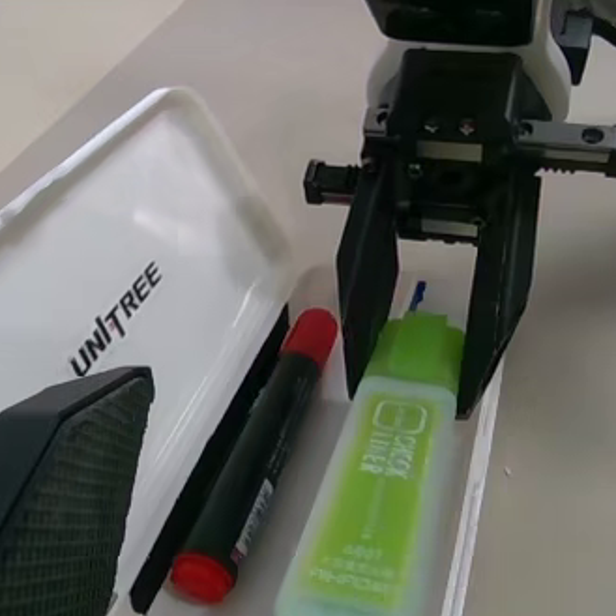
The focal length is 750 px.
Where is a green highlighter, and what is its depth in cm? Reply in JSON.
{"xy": [375, 500], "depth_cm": 17.6}
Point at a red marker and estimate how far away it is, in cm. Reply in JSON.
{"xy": [248, 457], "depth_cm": 24.0}
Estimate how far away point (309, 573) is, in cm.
16.3
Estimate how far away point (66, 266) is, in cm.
21.6
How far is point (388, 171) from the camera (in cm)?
22.0
